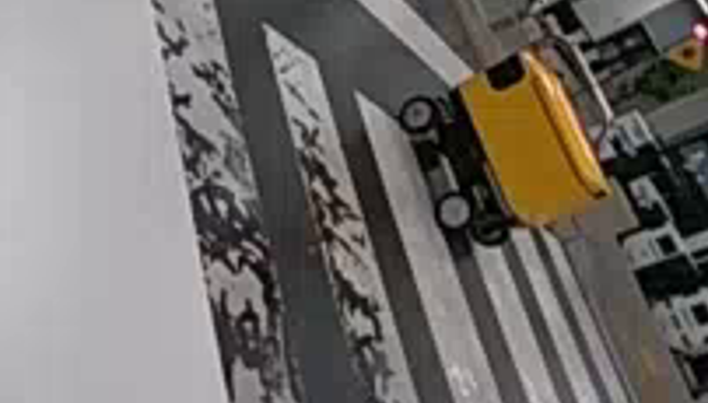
The camera sees the spot at (460, 219) at a depth of 3.67 metres.
Measured from the camera, the spot at (103, 229) is 0.44 metres away.
The spot at (569, 278) and the spot at (352, 313) sit about 3.75 metres from each other.
The spot at (702, 236) sits 9.43 metres from the camera.
From where the picture was taken, the spot at (569, 278) is about 5.93 metres away.
The segment joining the spot at (702, 236) and the spot at (352, 275) has a length of 7.83 metres.
